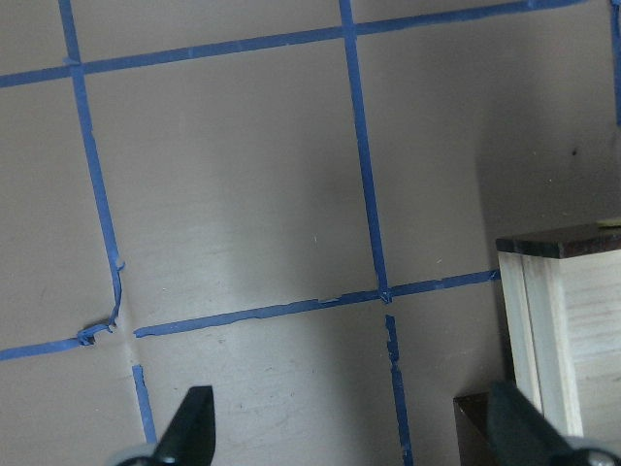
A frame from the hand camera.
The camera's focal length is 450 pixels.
- Need depth of the surface at (605, 299) from the camera. (in cm) Just the number.
= 31.5
- Tell me the distance between the camera and the surface at (459, 226). (in cm) Just the number.
= 42.2
- How far does the surface at (329, 149) lie from the point of view of this shot, in cm? Just the number.
= 41.0
- Work out how far the surface at (605, 299) is from the surface at (428, 128). (in cm) Just the number.
= 19.9
- Determine the distance from the surface at (256, 216) to the surface at (256, 61). (in cm) Just the number.
= 13.7
- At what distance from the camera does the surface at (222, 429) appear, in cm? Just the number.
= 43.0
- I'd like to know the distance between the surface at (222, 429) and the surface at (329, 149). (in cm) Just the number.
= 28.4
- What distance is the surface at (428, 128) from the camera at, in cm? Just the number.
= 41.2
